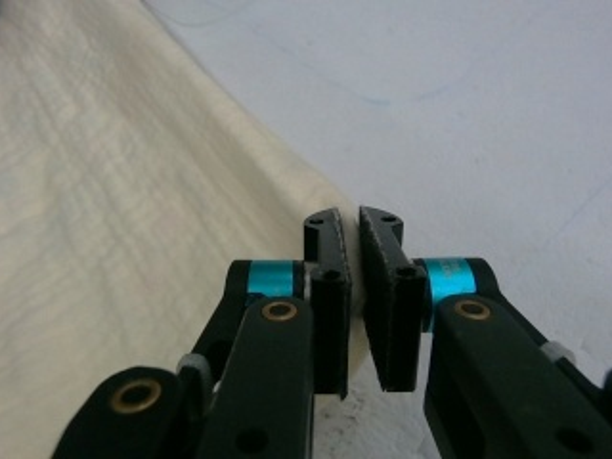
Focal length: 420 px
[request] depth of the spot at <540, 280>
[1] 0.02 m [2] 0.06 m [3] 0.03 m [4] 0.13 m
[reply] [4]
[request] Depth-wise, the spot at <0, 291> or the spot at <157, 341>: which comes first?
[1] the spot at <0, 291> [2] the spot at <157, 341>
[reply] [2]
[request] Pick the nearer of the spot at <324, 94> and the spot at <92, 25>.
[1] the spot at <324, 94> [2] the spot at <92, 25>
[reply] [1]
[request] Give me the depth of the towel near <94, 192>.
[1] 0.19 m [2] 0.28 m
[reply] [1]
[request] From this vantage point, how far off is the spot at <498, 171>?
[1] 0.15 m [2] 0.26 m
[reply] [1]
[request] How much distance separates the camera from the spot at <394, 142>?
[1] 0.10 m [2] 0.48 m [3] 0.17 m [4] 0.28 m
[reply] [3]
